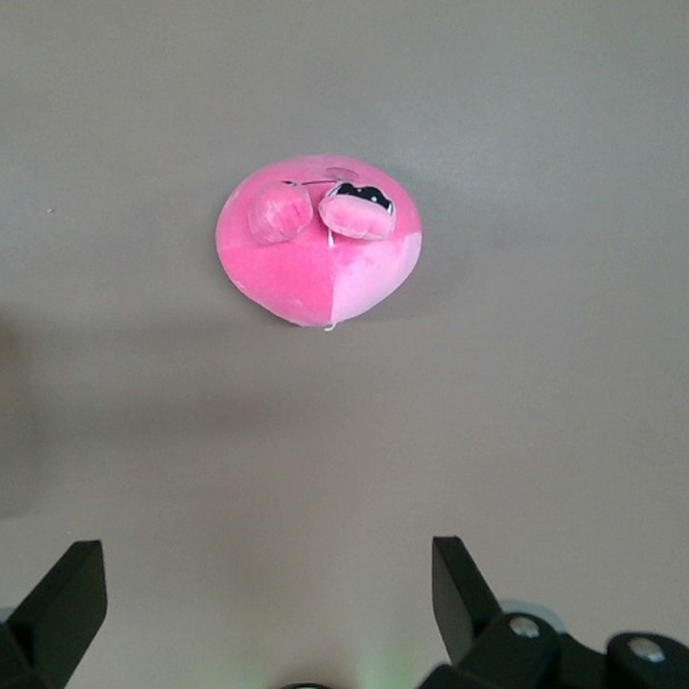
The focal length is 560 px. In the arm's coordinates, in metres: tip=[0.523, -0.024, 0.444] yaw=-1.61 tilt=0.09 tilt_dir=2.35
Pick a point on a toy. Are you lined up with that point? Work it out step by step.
Toy: pixel (317, 230)
Spot straight below the gripper: (316, 328)
Error right in the picture: about 0.007 m
Error up in the picture: about 0.099 m
Picture right, in the arm's axes = (cos(yaw), sin(yaw)) = (cos(-1.61), sin(-1.61)) = (-0.039, -0.999)
Picture up, in the arm's axes = (-sin(yaw), cos(yaw)) = (0.999, -0.039)
Move = error right * picture right + error up * picture up = 0.007 * (-0.039, -0.999) + 0.099 * (0.999, -0.039) = (0.099, -0.011) m
Target = tip + move = (0.523, -0.024) + (0.099, -0.011) = (0.622, -0.035) m
Distance to move = sqrt(0.099^2 + (-0.011)^2) = 0.100 m
Lined up (within 0.02 m)? 0.100 >= 0.02, so no
